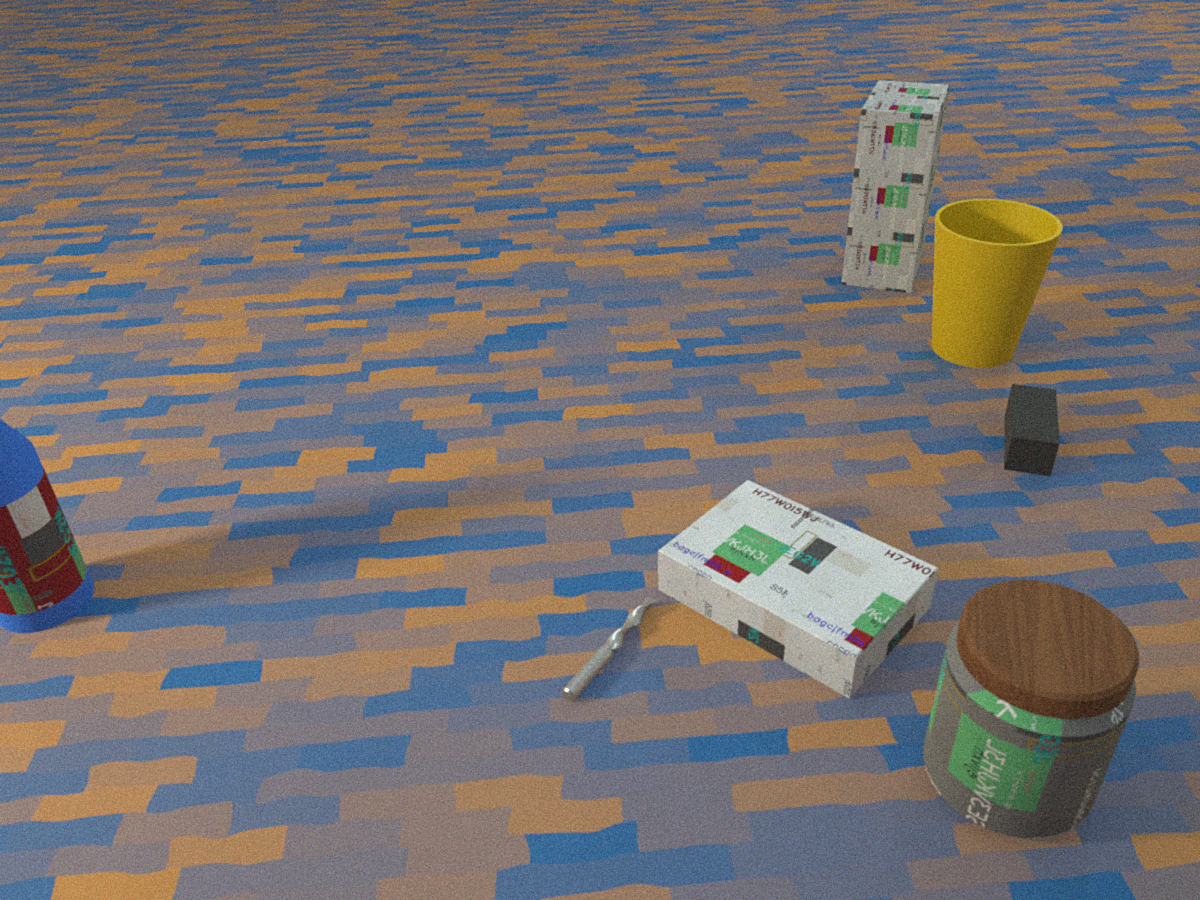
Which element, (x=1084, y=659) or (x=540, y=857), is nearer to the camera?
(x=1084, y=659)

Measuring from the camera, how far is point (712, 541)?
23.28 inches

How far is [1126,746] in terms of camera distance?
0.501 m

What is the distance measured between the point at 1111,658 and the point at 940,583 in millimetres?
180

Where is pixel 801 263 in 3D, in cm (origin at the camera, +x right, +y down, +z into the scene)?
(19.5, -18.1, 97.4)

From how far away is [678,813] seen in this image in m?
0.479

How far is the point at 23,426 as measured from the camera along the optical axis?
78.1 centimetres

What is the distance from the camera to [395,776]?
0.502 metres

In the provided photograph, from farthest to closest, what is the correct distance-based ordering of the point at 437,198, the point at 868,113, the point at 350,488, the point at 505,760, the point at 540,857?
the point at 437,198
the point at 868,113
the point at 350,488
the point at 505,760
the point at 540,857

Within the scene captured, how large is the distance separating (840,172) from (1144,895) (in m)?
0.901

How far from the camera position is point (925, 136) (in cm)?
83.4

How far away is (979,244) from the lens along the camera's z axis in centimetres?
73.6

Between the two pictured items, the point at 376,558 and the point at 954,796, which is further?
the point at 376,558

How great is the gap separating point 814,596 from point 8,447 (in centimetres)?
44.6

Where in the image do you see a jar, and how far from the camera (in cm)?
(1030, 707), 41.5 cm

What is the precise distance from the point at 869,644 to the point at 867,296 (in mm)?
470

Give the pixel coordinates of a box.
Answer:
(798, 584)

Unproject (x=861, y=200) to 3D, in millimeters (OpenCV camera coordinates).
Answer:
(230, -219, 883)

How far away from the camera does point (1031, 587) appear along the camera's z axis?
45.8cm
